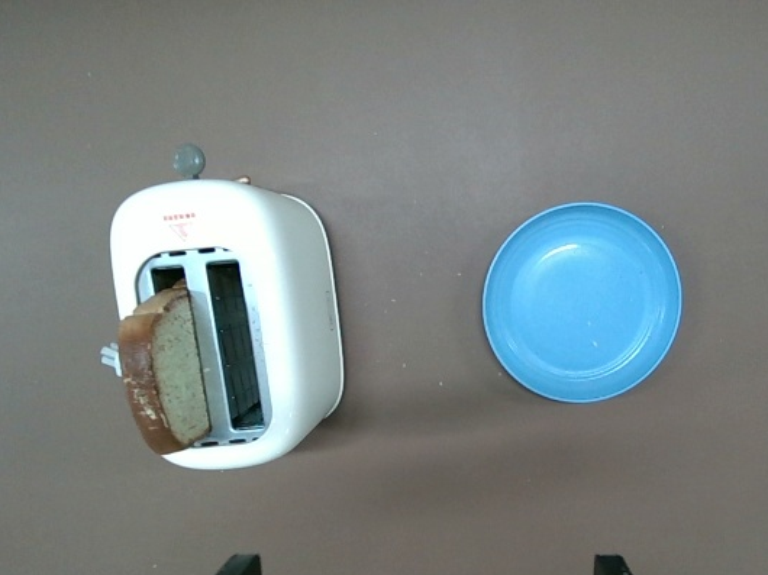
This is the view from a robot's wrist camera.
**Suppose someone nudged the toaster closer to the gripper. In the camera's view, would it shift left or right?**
Right

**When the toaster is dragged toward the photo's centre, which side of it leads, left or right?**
Right

